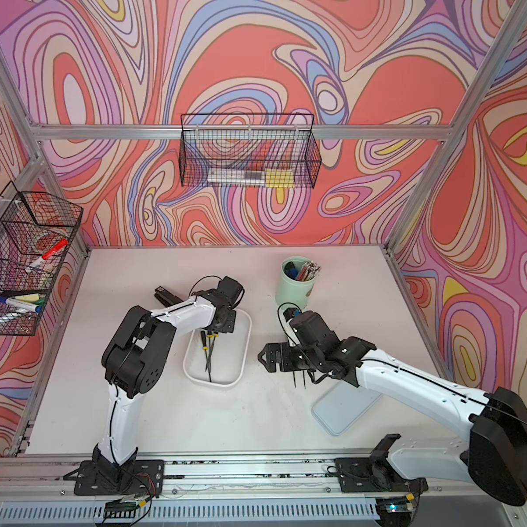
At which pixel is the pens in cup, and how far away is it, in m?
(310, 268), 0.918 m
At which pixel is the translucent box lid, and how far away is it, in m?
(337, 410), 0.828 m
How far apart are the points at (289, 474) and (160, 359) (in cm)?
47.3
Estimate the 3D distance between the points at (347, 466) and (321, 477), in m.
0.07
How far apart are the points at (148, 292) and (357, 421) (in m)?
0.73
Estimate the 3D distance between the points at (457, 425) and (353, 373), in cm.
16.1
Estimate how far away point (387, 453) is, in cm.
64.1
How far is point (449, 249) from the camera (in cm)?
95.2
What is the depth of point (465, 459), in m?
0.47
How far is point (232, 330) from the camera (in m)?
0.91
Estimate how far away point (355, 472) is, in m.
0.75
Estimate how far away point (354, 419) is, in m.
0.81
